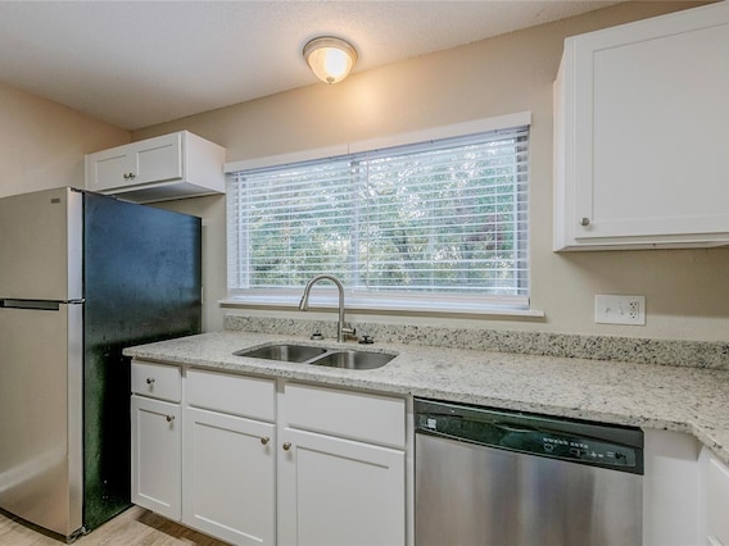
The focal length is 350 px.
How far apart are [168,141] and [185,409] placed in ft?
5.00

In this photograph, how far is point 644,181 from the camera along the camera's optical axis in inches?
45.8

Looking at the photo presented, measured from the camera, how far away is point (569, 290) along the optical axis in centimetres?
154

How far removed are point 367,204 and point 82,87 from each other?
1855 mm

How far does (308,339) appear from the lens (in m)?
1.99

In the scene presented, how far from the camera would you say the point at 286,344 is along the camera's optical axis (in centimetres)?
191

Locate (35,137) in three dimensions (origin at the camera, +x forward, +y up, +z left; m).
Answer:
(2.19, 0.84, 2.03)

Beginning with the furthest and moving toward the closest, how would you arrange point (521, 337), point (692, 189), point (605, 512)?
point (521, 337) → point (692, 189) → point (605, 512)

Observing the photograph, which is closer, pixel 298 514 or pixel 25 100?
pixel 298 514

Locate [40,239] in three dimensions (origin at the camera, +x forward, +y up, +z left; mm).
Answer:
(1636, 157, 1492)

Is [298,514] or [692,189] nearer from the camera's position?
[692,189]

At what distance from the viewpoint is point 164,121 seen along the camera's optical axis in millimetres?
2574

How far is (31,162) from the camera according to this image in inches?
85.4

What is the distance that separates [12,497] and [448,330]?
2.32 metres

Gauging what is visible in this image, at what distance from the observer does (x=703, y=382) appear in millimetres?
1157

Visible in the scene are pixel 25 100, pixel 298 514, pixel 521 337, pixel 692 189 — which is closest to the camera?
pixel 692 189

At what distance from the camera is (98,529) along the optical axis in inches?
66.3

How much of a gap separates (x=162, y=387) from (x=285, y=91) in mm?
1791

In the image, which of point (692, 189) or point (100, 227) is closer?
point (692, 189)

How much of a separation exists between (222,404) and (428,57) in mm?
1931

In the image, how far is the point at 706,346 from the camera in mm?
1332

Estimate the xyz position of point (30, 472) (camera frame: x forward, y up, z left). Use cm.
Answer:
(170, -95, 160)

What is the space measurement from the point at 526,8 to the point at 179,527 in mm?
2891
